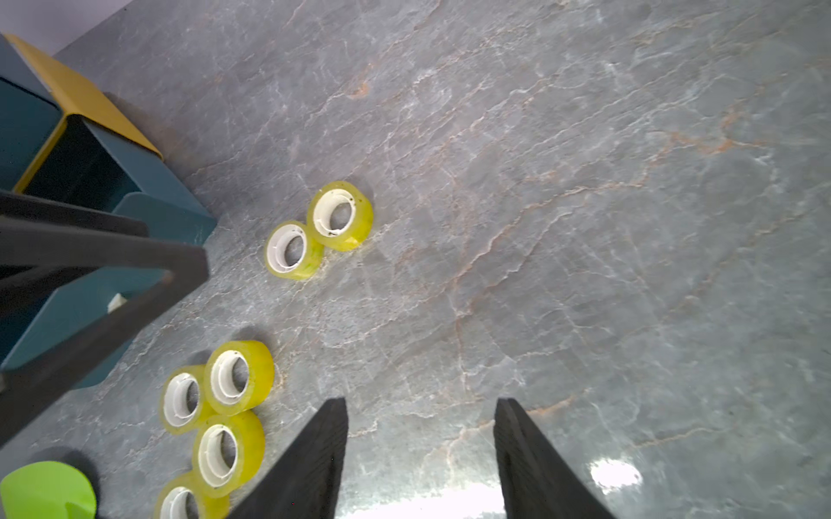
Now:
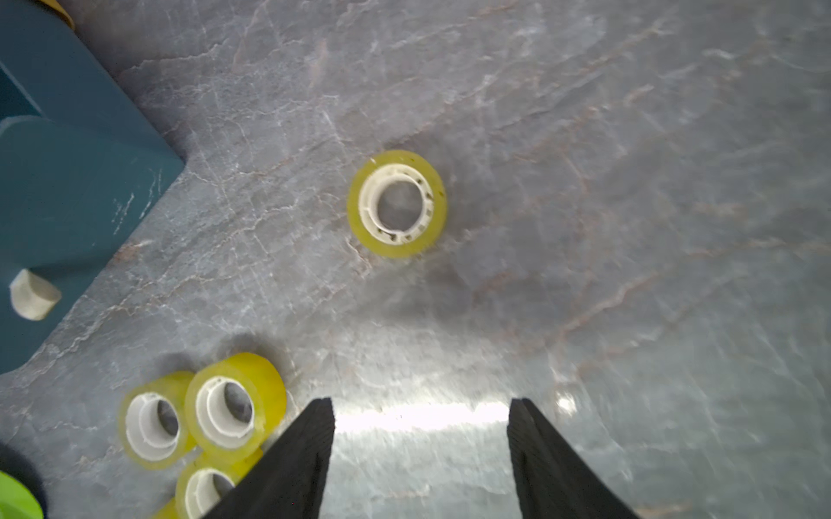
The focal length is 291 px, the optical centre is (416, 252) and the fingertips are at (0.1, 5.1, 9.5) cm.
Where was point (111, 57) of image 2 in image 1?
[181, 171]
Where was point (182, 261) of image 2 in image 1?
[211, 284]
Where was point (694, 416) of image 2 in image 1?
[559, 322]
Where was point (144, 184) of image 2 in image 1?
[191, 235]
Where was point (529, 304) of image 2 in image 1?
[431, 264]
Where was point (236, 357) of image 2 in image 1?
[240, 340]
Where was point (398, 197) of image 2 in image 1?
[343, 213]
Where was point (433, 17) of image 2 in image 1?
[356, 110]
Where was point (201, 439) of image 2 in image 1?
[213, 402]
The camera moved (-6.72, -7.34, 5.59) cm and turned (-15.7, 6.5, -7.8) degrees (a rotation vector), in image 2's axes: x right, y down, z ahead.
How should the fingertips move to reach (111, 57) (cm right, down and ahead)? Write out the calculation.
In image 1: (181, 171)
Lens distortion: small, but non-square pixels can throw off triangulation
Estimated depth ≈ 17.8 cm
Right of the camera ≈ -18.8 cm
Down from the camera ≈ -11.2 cm
From the fingertips = (right, down, depth) - fingertips = (-18.8, -11.2, 17.8) - (0.1, 5.1, 9.5) = (-18.9, -16.3, 8.3) cm
Between the fingers? no
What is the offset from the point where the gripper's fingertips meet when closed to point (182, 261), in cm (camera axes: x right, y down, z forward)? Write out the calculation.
In image 1: (211, 284)
Lens distortion: small
With the camera's turn undone = (211, 284) rotated by (15.7, -6.5, 7.8) degrees = (155, 169)
Disparity in y = 169 - 261 = -92 px
Pixels from centre = 169 - 252 = -83 px
Depth = (focal length × move down - pixels from centre × move ahead) / disparity = (291 × (-7.34) - (-83) × 5.59) / (-92) = (-2135.94 - (-463.97)) / (-92) = -1671.97 / (-92) = 18.2 cm
Right of the camera = (x - centre x) × depth / focal length = (182 - 416) × 18.2 / 291 = -14.6 cm
Down from the camera = (y - centre y) × depth / focal length = (261 - 252) × 18.2 / 291 = 0.6 cm
From the fingertips = (right, down, depth) - fingertips = (-14.6, 0.6, 18.2) - (0.1, 5.1, 9.5) = (-14.7, -4.5, 8.7) cm
Between the fingers? no
